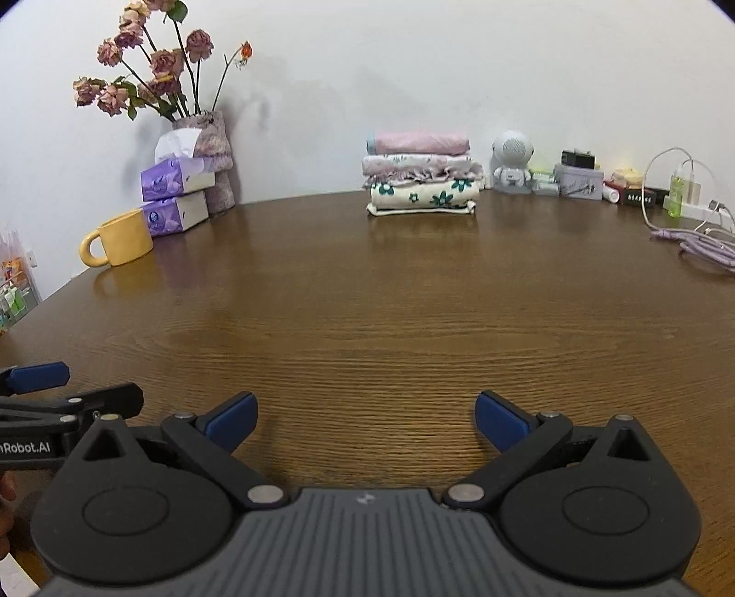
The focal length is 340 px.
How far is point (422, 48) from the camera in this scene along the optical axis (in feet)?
1.855

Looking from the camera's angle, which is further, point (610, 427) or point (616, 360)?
point (616, 360)

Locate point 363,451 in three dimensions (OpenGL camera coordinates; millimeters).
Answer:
(-2, -67, -154)

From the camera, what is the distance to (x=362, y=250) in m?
0.386

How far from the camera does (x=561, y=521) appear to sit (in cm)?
4.2

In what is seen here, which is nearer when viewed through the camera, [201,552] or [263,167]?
[201,552]

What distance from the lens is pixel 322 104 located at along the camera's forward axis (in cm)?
66.0

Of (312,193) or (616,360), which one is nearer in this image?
(616,360)

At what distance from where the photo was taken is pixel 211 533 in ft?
0.135

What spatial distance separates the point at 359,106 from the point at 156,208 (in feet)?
1.560

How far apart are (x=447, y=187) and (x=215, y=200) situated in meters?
0.510

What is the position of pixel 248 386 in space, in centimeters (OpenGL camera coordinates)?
(-7.4, -4.7, -20.0)

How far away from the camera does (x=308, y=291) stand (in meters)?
0.307

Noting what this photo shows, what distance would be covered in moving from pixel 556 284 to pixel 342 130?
1.962 ft

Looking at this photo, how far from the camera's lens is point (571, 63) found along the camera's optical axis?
1.665ft

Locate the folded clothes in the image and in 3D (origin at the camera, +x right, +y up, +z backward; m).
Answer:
[420,175], at (0.080, 0.203, -0.484)

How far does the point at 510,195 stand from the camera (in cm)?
59.8

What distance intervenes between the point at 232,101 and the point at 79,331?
2.153 feet
